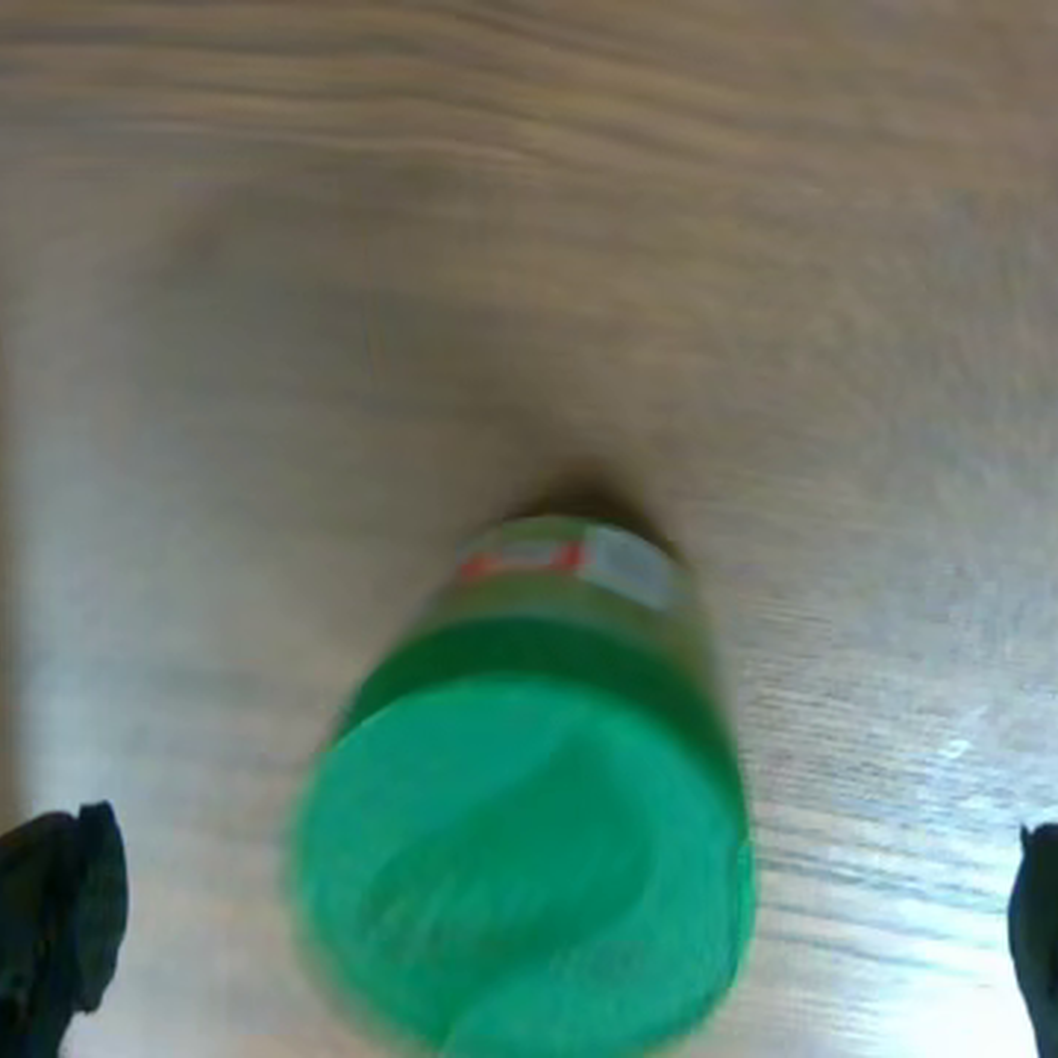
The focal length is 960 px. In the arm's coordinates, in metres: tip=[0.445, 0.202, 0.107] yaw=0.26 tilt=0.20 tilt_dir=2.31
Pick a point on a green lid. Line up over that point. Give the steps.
Green lid: pixel (521, 839)
Spot straight below the gripper: (562, 738)
Gap right in the picture: about -0.006 m
Gap up in the picture: about -0.014 m
Picture right, in the arm's axes = (cos(yaw), sin(yaw)) = (cos(0.26), sin(0.26)) = (0.966, 0.257)
Picture up, in the arm's axes = (-sin(yaw), cos(yaw)) = (-0.257, 0.966)
Move = gap right * picture right + gap up * picture up = -0.006 * (0.966, 0.257) + (-0.014) * (-0.257, 0.966) = (-0.002, -0.015) m
New position = tip + move = (0.445, 0.202) + (-0.002, -0.015) = (0.443, 0.187) m
Length of the move = sqrt((-0.002)^2 + (-0.015)^2) = 0.015 m
Lined up before moving (within 0.02 m)? 0.015 < 0.02, so yes
